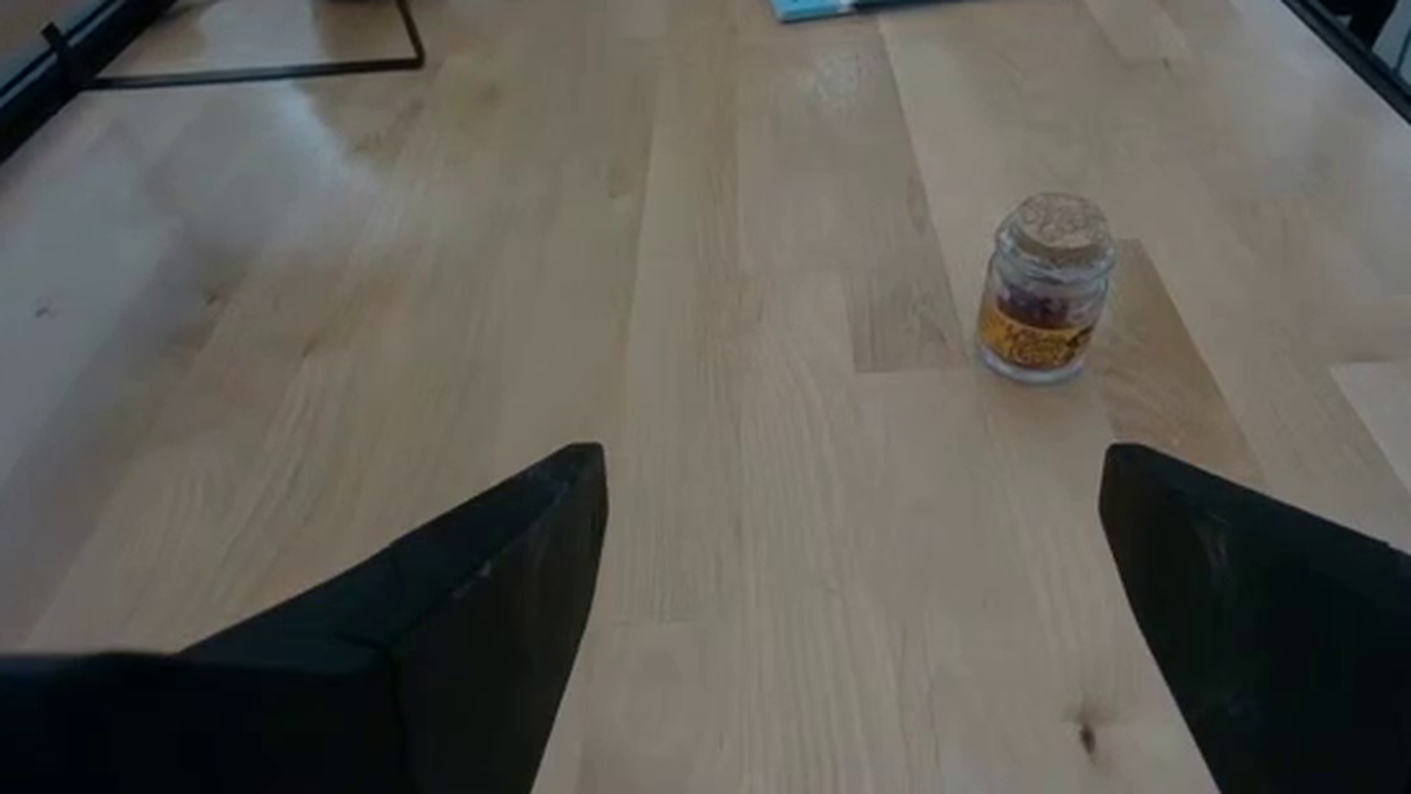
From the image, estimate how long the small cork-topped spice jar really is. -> 2.6 in
